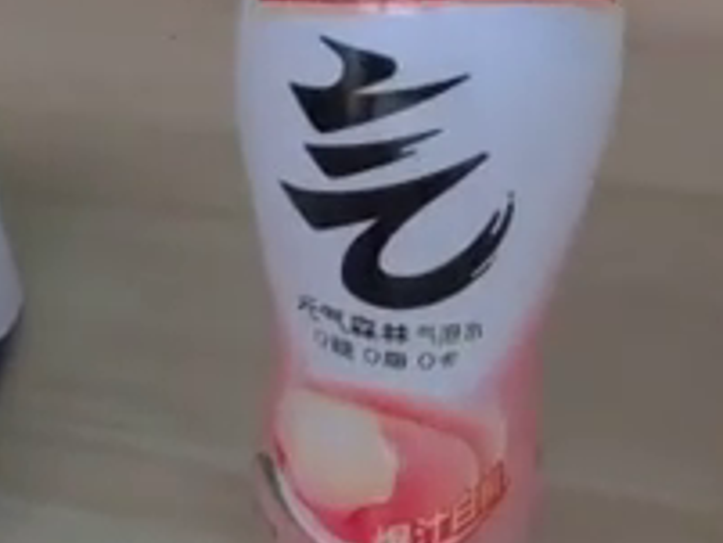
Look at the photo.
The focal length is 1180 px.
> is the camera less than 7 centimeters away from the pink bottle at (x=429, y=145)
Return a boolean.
False
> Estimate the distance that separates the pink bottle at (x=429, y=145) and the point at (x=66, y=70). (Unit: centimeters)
34.2
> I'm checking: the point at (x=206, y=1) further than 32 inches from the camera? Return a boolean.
False
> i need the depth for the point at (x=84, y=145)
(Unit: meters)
0.440
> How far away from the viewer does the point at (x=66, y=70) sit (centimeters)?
48.2
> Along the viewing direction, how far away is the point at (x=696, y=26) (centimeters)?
52.1
